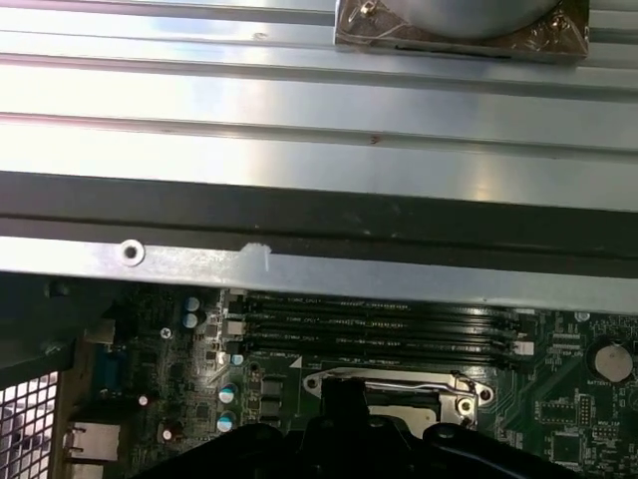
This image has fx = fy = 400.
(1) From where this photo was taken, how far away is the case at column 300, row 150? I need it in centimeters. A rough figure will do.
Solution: about 25 centimeters
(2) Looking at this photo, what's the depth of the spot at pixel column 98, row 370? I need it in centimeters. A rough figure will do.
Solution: about 21 centimeters
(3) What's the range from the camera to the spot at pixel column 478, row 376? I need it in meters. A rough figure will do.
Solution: about 0.21 meters
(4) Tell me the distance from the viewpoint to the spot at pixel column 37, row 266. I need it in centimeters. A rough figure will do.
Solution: about 7 centimeters
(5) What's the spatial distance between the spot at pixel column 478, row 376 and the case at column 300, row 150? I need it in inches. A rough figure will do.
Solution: about 7 inches
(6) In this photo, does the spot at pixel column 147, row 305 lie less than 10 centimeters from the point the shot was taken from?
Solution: no
